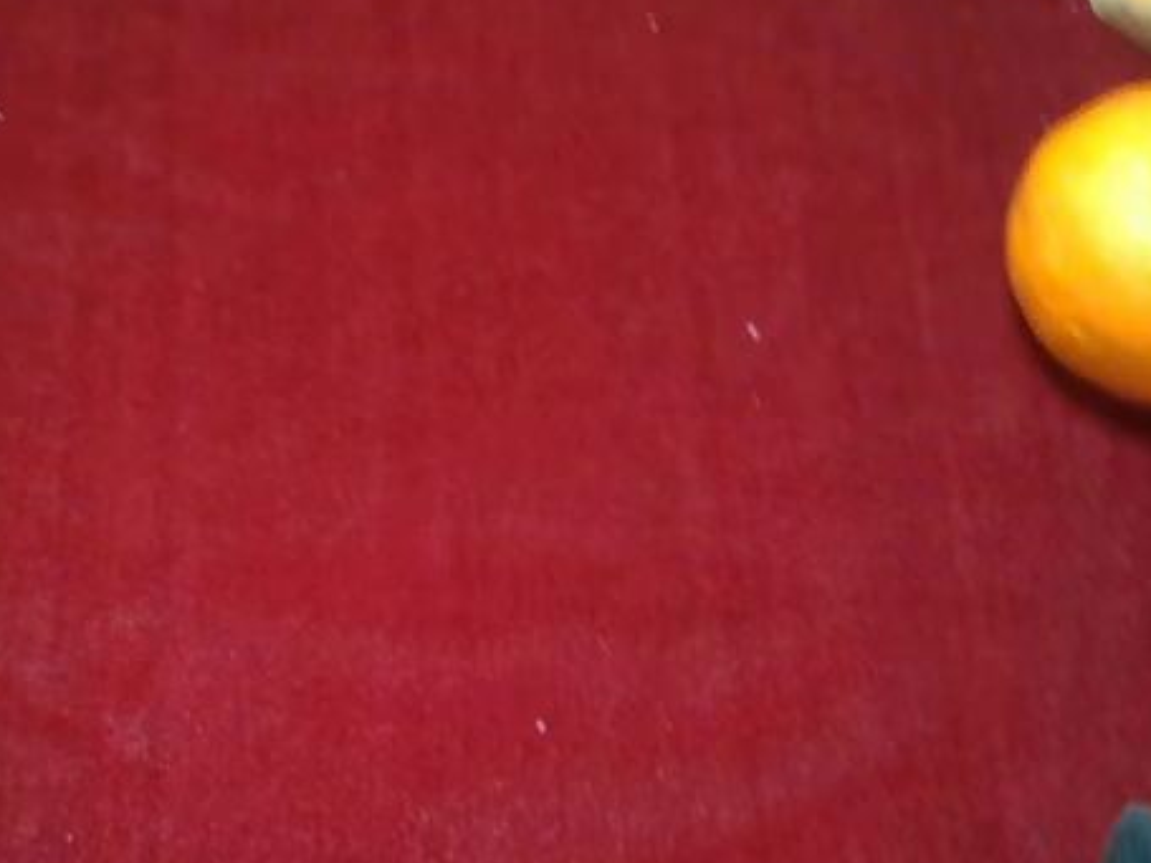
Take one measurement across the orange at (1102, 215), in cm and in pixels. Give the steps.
True span ≈ 7.1 cm
Endpoints: (1102, 97), (1102, 388)
Apparent span = 388 − 97 = 291 px
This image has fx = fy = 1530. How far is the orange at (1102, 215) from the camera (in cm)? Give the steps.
Distance = focal length × true span ÷ apparent span = 1530 × 7.1 ÷ 291 = 37.3 cm
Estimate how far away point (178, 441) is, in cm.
38.6
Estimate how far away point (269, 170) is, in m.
0.412
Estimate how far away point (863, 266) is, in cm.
40.5
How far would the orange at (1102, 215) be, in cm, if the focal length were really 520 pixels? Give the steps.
Distance = focal length × true span ÷ apparent span = 520 × 7.1 ÷ 291 = 12.7 cm
